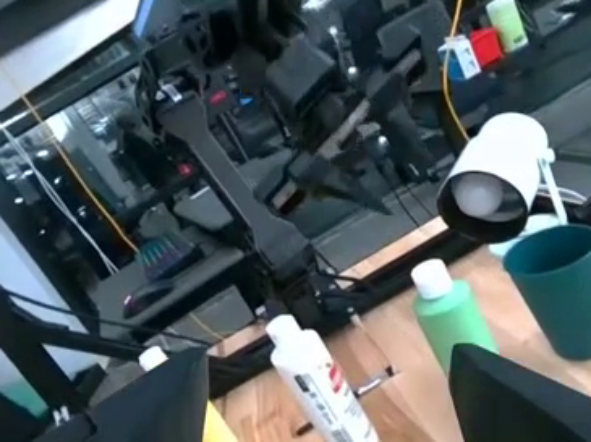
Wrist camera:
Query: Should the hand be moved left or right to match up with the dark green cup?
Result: right
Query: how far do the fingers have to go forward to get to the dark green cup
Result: 309 millimeters
